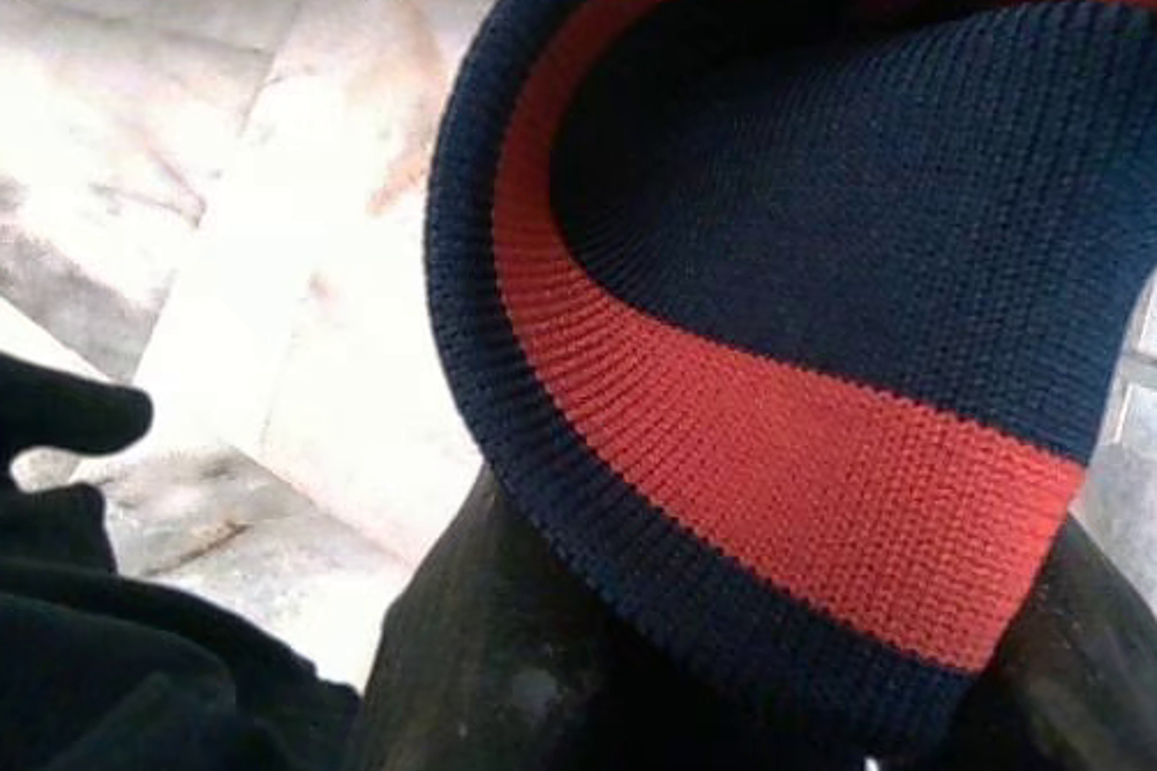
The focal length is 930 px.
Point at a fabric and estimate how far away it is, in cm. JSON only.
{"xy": [811, 185], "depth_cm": 6.4}
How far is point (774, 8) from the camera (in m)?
0.068
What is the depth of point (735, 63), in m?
0.071
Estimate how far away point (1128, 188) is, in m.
0.056
